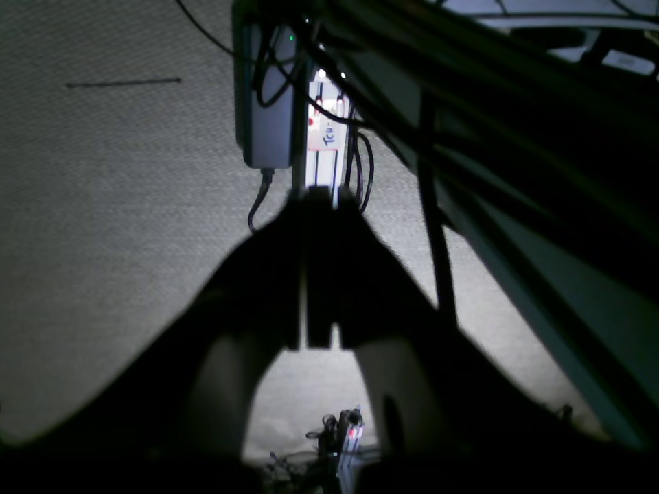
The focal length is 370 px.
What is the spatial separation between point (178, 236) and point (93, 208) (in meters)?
0.149

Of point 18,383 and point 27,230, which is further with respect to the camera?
point 18,383

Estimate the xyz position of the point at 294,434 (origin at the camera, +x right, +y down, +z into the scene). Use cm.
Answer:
(-11.6, 62.4, 122.9)

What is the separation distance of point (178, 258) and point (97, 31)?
0.400 m

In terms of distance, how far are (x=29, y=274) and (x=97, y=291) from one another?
121 mm

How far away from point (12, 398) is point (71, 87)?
0.864 meters

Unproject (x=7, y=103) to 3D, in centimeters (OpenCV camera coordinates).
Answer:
(-46.9, -20.8, 52.8)

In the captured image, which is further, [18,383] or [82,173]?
[18,383]

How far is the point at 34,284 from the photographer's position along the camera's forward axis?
2.377 ft

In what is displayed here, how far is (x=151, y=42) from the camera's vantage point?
1.688ft

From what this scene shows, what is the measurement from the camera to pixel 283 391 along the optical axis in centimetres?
105.9

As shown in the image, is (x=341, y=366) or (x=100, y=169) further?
(x=341, y=366)

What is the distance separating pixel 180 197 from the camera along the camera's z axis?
661 mm

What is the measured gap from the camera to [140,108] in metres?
0.562

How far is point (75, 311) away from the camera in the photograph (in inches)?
31.00

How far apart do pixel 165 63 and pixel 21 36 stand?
0.600ft

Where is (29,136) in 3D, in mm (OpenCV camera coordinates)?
(-461, -169, 560)

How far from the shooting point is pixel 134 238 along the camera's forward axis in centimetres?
69.8

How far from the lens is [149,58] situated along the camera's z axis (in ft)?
1.728

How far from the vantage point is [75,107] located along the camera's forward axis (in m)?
0.546

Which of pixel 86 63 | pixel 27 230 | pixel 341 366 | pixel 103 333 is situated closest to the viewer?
pixel 86 63

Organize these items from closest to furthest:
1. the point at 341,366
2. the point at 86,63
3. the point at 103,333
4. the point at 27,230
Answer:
1. the point at 86,63
2. the point at 27,230
3. the point at 103,333
4. the point at 341,366
